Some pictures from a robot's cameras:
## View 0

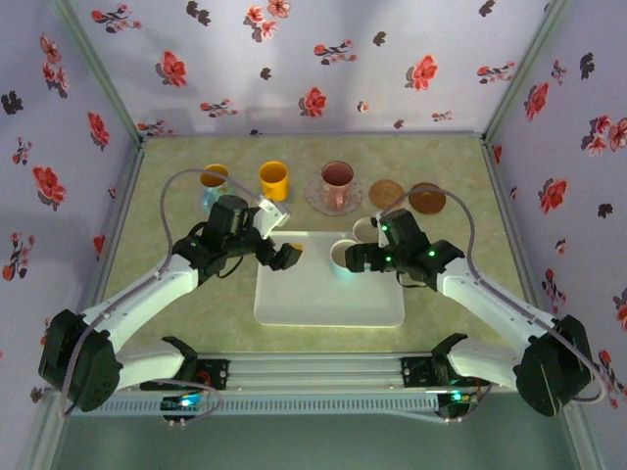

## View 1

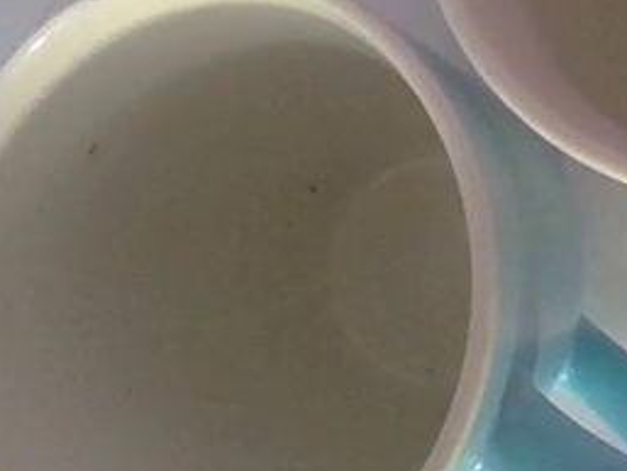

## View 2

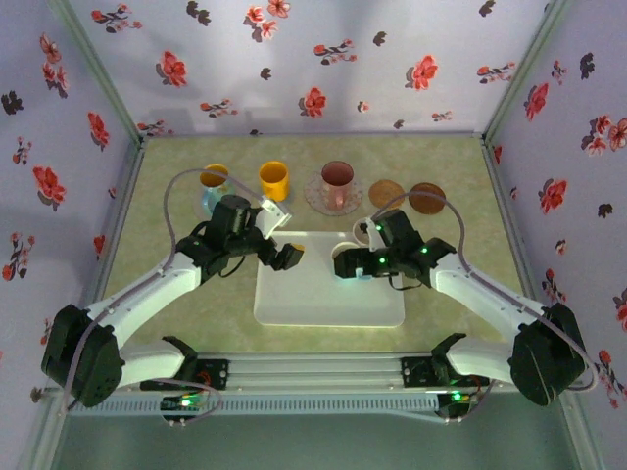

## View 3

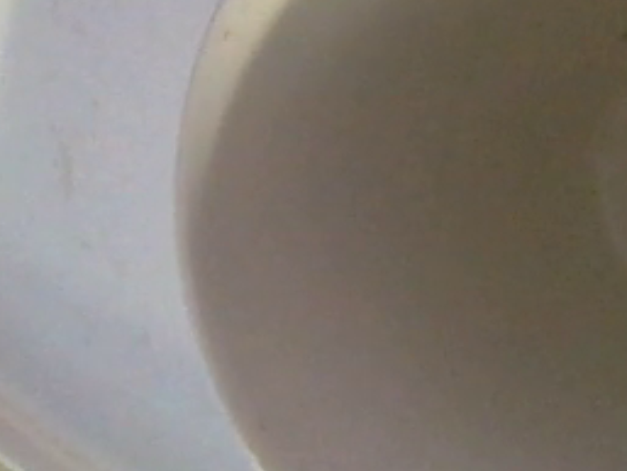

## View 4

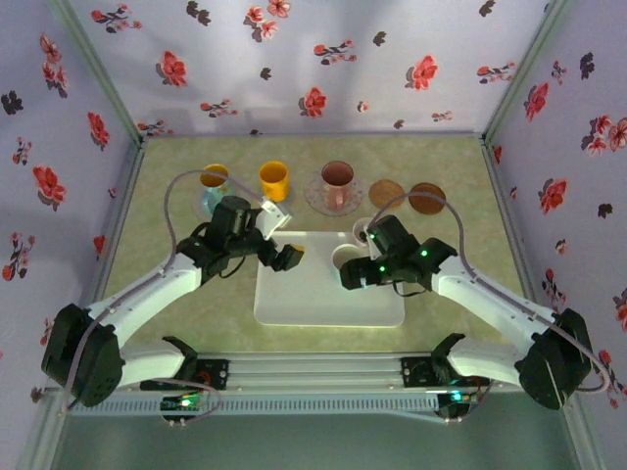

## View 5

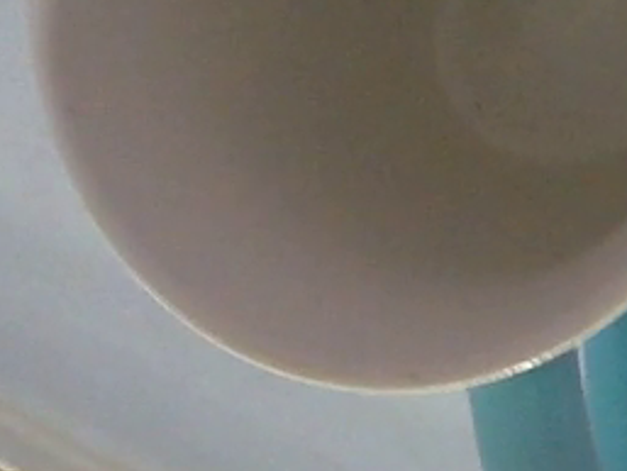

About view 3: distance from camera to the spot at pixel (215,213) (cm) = 11.6
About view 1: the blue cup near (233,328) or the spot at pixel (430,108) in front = spot at pixel (430,108)
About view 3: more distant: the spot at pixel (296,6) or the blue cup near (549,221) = blue cup near (549,221)
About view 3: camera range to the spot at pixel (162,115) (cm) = 26.6
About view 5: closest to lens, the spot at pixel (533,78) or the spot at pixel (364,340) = spot at pixel (364,340)
